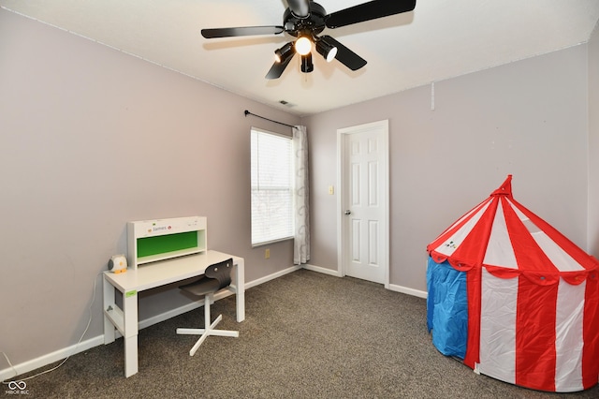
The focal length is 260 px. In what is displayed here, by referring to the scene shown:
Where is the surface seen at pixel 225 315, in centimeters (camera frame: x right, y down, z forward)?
(-80, 125, 278)

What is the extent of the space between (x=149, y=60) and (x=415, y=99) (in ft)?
9.92

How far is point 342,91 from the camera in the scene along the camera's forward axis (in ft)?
10.9

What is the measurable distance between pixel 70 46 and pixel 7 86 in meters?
0.56

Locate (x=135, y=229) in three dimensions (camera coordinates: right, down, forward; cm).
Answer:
(-150, 27, 234)

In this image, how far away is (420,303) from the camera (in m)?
3.03

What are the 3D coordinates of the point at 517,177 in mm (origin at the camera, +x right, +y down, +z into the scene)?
(2222, -225, 2621)

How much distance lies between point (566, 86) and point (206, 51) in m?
3.36

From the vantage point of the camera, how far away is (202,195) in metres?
3.02

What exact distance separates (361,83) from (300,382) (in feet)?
10.1

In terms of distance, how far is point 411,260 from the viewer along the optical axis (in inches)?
130

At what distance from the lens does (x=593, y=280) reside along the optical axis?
1676 mm

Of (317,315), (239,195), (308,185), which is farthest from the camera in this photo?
(308,185)

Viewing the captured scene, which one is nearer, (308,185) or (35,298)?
(35,298)

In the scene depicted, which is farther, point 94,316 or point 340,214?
point 340,214

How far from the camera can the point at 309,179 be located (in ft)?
14.2

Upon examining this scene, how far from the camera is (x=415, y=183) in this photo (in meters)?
3.27

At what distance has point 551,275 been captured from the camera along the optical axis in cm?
166

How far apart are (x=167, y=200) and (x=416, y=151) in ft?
9.83

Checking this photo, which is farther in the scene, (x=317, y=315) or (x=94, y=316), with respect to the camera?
(x=317, y=315)

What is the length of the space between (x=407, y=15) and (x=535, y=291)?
2133mm

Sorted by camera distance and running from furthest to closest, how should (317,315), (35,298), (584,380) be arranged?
(317,315)
(35,298)
(584,380)

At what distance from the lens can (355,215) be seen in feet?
13.0
